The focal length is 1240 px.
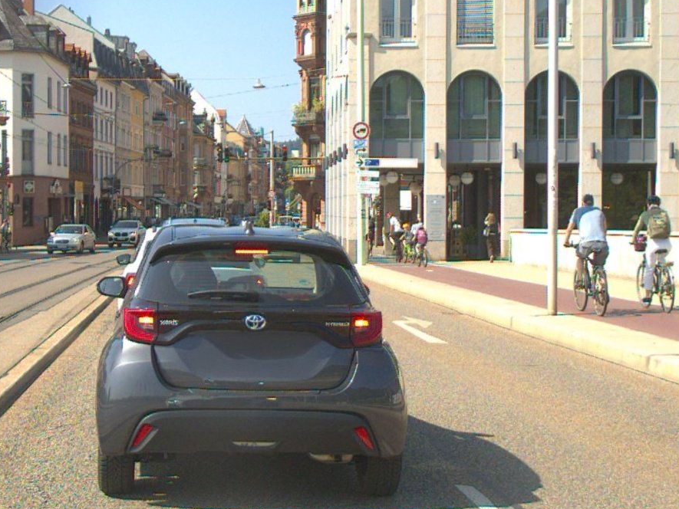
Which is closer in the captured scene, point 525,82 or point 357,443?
point 357,443

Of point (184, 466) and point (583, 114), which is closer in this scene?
point (184, 466)

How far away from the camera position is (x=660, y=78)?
46.6 m

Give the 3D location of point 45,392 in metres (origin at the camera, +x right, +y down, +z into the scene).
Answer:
(-2.61, 1.17, 10.88)

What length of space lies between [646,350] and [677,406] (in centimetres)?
291

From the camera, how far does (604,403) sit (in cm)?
1133

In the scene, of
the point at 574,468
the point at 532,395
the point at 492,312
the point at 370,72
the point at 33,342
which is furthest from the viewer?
the point at 370,72

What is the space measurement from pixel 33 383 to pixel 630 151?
38.3 metres

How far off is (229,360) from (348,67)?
3980 cm

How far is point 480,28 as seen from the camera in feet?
152

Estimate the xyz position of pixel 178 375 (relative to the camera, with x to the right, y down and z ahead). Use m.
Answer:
(-0.87, 0.62, 6.62)

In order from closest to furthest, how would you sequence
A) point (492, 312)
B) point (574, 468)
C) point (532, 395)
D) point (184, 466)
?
point (184, 466) < point (574, 468) < point (532, 395) < point (492, 312)

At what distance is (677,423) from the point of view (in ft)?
34.0

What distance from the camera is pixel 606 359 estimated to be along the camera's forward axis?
15.0m

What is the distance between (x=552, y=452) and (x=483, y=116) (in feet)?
126

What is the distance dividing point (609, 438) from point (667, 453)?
1.78ft

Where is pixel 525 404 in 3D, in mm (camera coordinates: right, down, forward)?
(1612, 1246, 11053)

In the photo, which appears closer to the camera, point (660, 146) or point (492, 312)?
point (492, 312)

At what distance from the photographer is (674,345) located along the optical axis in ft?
47.7

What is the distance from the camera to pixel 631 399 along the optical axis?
38.1 feet

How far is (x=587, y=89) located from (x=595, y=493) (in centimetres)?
4035

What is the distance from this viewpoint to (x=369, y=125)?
46.1 meters

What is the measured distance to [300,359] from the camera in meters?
6.72
